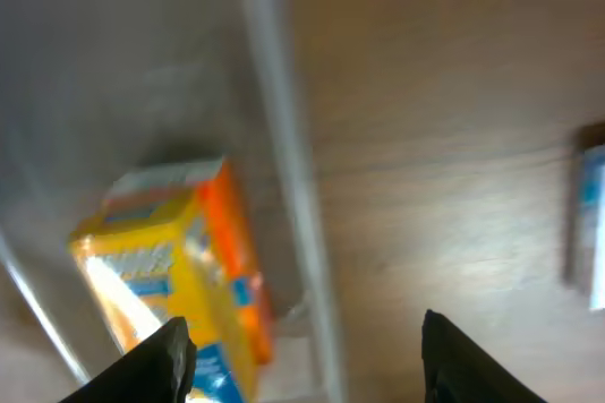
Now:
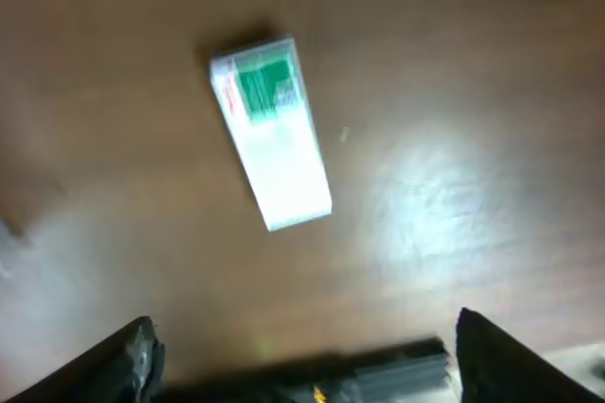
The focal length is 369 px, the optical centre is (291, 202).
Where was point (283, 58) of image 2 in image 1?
out of view
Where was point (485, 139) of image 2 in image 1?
out of view
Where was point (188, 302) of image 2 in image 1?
hidden
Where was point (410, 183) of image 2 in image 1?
out of view
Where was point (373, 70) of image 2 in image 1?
out of view
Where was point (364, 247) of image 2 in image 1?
out of view
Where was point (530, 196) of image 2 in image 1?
out of view
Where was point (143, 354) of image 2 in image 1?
on the gripper
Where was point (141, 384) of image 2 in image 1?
on the gripper
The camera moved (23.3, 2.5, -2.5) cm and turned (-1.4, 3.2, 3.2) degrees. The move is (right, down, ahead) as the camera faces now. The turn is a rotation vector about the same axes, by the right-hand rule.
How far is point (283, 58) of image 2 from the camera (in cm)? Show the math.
In image 1: out of view, so can't triangulate
Estimated depth: about 24.2 cm
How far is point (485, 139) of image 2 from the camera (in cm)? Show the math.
In image 1: out of view, so can't triangulate
Estimated depth: about 29.5 cm
